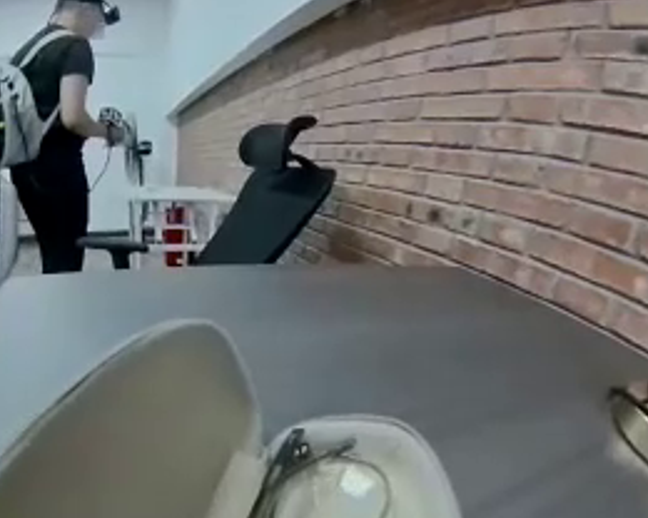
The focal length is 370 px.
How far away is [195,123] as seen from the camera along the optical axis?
10.714 ft

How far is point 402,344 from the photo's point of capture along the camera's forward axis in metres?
0.367

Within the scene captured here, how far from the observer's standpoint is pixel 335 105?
4.284 feet

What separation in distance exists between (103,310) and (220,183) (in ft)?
7.611

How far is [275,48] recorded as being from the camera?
173.6 cm

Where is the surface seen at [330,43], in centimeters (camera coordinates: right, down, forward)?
(3.9, -75.9, 132.4)

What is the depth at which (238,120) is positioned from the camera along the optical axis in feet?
7.265

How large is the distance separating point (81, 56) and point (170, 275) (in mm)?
1292

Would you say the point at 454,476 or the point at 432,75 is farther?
the point at 432,75

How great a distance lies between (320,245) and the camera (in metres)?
1.380

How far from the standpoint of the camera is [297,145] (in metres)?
1.544

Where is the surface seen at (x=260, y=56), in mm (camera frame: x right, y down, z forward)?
(-276, -1000, 1815)

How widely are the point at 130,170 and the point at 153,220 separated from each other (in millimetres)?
2424

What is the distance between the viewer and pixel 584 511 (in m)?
0.176

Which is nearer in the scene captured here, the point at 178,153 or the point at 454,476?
the point at 454,476

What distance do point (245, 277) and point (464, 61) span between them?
71.2 centimetres

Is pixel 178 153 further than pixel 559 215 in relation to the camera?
Yes

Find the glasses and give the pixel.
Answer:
(295,499)
